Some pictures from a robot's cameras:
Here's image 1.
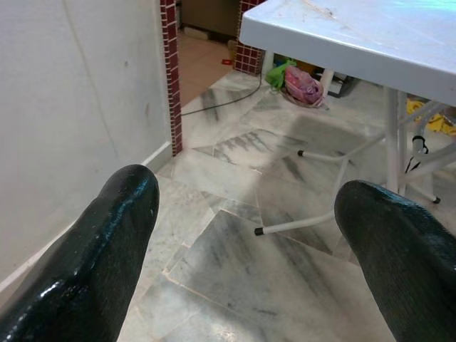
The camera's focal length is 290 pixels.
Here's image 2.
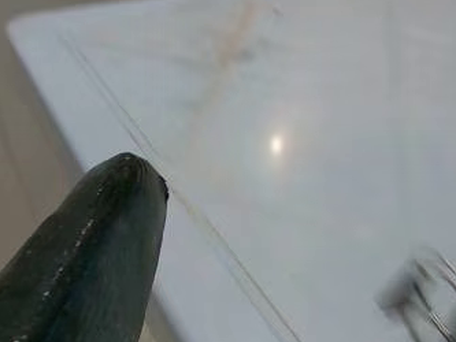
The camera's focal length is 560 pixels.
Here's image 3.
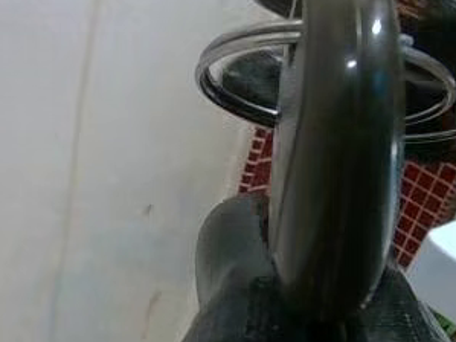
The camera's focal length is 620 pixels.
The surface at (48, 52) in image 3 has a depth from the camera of 69 cm.
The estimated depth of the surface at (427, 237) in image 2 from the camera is 23 cm.
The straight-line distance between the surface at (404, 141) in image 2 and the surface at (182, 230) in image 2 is 13 cm.
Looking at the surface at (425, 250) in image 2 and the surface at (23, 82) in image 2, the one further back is the surface at (23, 82) in image 2.
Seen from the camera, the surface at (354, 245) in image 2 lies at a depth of 23 cm.
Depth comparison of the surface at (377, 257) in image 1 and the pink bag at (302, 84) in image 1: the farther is the pink bag at (302, 84) in image 1.
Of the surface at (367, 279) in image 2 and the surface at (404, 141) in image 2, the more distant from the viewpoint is the surface at (404, 141) in image 2.
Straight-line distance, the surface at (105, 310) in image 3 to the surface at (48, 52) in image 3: 42 cm.
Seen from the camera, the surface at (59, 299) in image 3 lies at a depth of 87 cm.
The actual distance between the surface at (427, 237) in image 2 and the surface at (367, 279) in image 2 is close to 4 cm.
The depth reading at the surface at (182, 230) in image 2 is 24 cm.
